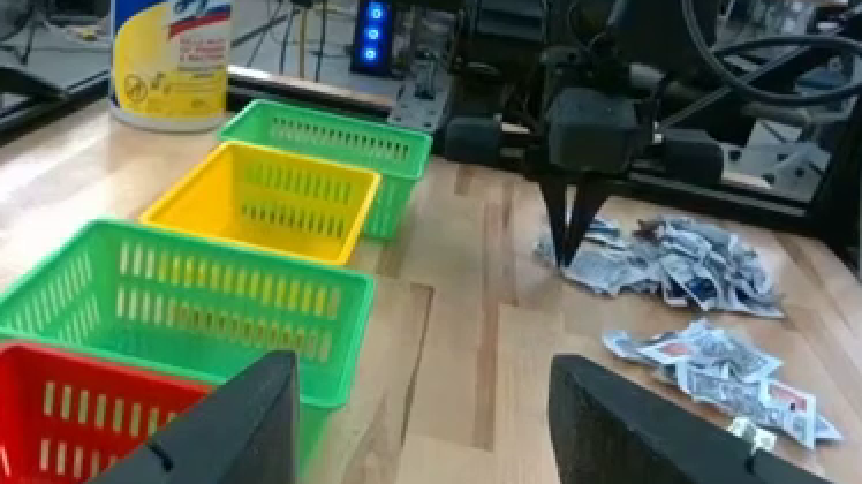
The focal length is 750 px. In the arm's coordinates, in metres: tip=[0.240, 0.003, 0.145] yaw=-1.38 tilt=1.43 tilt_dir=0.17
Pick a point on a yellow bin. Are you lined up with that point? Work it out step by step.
Yellow bin: pixel (266, 199)
Going straight down, the gripper lands: below the image
Gap right in the image ≈ -0.054 m
Gap up in the image ≈ 0.362 m
Image right, in the arm's axes = (cos(yaw), sin(yaw)) = (cos(-1.38), sin(-1.38)) = (0.190, -0.982)
Image up, in the arm's axes = (-sin(yaw), cos(yaw)) = (0.982, 0.190)
Move = gap right × image right + gap up × image up = -0.054 × (0.190, -0.982) + 0.362 × (0.982, 0.190) = (0.345, 0.122) m
New position = tip + move = (0.240, 0.003) + (0.345, 0.122) = (0.585, 0.125) m
Length of the move = √(0.345² + 0.122²) = 0.366 m
Lined up (within 0.02 m)? 0.366 ≥ 0.02, so no
